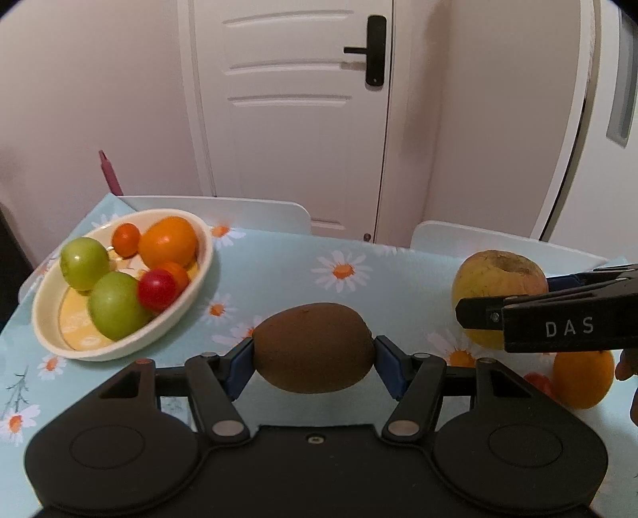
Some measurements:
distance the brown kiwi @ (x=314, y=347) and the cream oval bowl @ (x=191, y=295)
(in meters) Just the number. 0.121
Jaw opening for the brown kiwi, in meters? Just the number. 0.055
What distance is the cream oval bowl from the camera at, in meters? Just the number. 0.204
